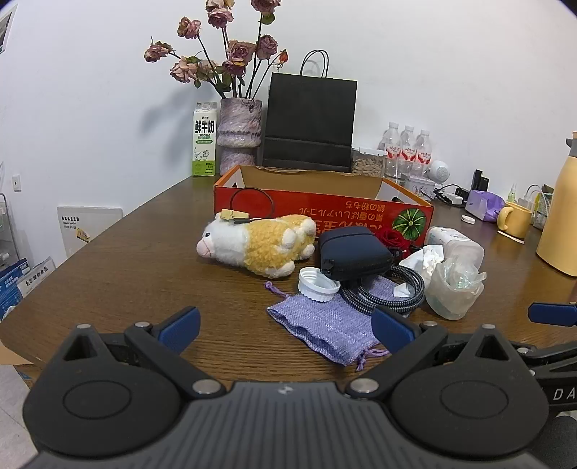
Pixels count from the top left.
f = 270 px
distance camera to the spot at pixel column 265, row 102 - 79.2 cm
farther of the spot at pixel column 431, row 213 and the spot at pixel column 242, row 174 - the spot at pixel column 242, row 174
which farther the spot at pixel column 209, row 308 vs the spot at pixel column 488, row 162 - the spot at pixel column 488, row 162
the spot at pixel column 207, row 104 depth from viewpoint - 73.2 cm
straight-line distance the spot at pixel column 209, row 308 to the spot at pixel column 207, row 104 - 71.5 cm
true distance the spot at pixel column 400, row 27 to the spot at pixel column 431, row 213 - 78.5 cm
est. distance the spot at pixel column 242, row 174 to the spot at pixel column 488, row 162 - 97.3 cm
